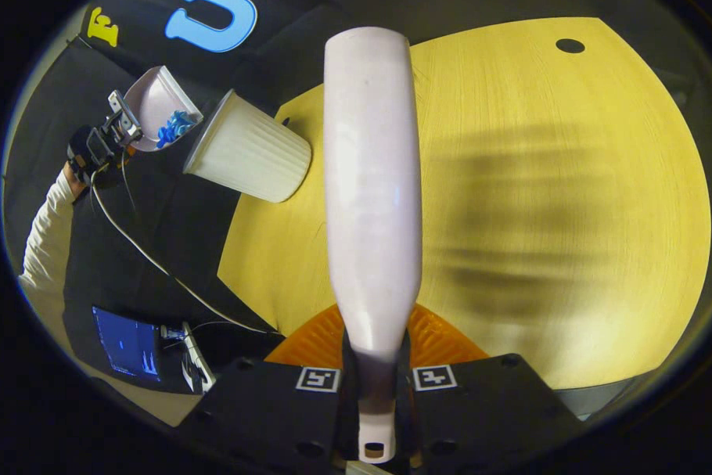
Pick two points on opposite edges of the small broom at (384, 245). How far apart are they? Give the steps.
Actual size ≈ 3.5 cm
Opposite edges: (327, 247), (422, 244)
Size in the image = sqrt((422 - 327)^2 + (247 - 244)^2) = 95 px
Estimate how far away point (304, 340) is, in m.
0.097
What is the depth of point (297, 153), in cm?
52.3
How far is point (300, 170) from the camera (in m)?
0.533
